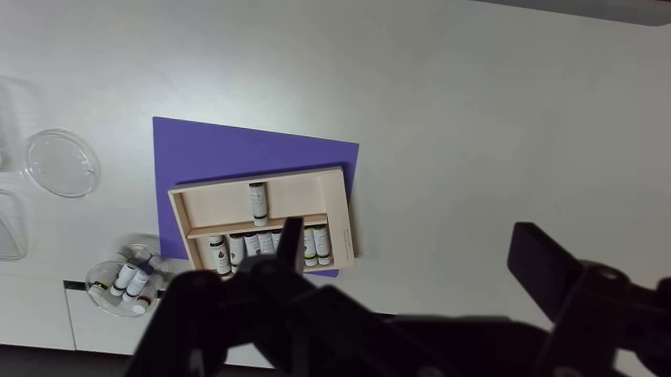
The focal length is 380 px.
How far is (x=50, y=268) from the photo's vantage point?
0.71 metres

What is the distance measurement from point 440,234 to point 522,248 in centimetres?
55.6

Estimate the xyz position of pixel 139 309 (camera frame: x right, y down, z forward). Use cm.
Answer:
(-33.3, 20.0, 64.9)

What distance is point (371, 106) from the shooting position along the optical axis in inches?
23.61

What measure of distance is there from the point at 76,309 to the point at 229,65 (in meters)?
0.58

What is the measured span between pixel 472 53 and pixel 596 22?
0.18 m

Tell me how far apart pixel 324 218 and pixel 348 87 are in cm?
21.9

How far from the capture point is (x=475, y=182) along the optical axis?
0.65m

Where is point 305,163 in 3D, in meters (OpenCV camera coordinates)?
(-0.052, -0.046, 0.634)

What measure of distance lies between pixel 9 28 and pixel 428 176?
663 millimetres

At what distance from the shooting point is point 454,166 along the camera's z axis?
0.64 m

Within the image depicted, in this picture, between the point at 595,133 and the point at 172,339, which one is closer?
the point at 172,339

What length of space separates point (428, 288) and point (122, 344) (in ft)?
2.07

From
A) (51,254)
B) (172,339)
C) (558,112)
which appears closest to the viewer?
(172,339)

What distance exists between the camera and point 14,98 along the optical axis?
592mm

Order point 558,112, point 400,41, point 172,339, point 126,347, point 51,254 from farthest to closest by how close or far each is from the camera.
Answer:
point 126,347 > point 51,254 > point 558,112 > point 400,41 > point 172,339

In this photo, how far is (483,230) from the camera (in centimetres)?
68.8

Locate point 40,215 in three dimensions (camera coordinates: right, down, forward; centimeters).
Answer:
(-51.8, 4.3, 67.1)

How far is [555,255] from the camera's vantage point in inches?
5.08

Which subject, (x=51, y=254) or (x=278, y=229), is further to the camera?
(x=51, y=254)

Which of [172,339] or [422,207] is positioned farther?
[422,207]

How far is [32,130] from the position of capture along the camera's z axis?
611 millimetres

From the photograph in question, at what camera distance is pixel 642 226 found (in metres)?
0.69
